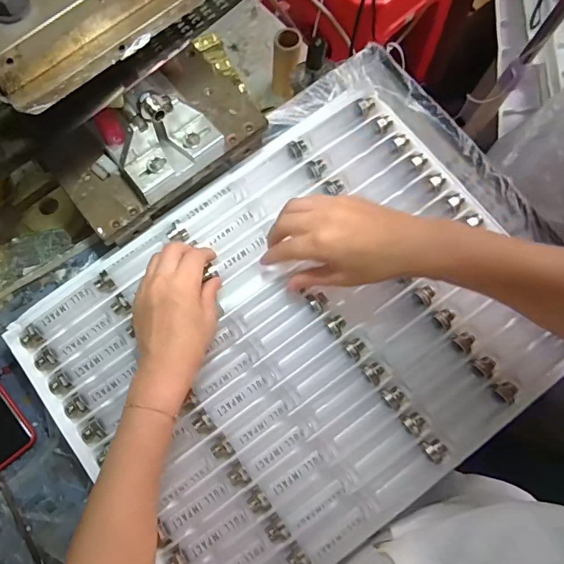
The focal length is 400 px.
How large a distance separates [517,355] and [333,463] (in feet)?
0.646

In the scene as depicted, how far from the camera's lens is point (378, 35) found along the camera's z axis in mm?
839

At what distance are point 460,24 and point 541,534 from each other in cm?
109.8

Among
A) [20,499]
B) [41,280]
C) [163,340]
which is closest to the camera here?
[163,340]

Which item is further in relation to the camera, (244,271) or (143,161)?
(244,271)

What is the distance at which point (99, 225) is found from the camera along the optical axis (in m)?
0.366

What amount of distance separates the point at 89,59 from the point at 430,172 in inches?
12.66

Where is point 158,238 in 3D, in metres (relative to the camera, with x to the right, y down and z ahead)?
(-0.124, -0.042, 0.392)

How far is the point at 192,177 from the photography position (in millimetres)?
387

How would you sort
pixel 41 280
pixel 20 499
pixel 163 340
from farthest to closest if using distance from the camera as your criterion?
pixel 41 280
pixel 20 499
pixel 163 340

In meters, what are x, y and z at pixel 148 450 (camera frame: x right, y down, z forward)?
(-0.098, 0.123, 0.273)

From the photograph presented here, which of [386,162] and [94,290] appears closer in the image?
[94,290]

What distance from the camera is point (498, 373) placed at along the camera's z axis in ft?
1.276

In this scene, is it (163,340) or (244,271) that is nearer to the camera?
(163,340)

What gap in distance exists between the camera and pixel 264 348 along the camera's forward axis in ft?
1.214

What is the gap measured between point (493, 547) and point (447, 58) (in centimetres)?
110.7

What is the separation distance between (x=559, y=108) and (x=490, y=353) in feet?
1.083

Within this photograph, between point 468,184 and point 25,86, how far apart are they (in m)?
0.431

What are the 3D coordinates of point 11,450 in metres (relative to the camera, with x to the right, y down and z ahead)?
(-0.262, 0.163, 0.346)

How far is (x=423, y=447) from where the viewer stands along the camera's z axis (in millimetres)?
368

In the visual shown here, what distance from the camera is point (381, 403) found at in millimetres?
374

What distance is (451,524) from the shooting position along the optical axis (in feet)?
0.979

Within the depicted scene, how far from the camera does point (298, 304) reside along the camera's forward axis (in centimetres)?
38.9
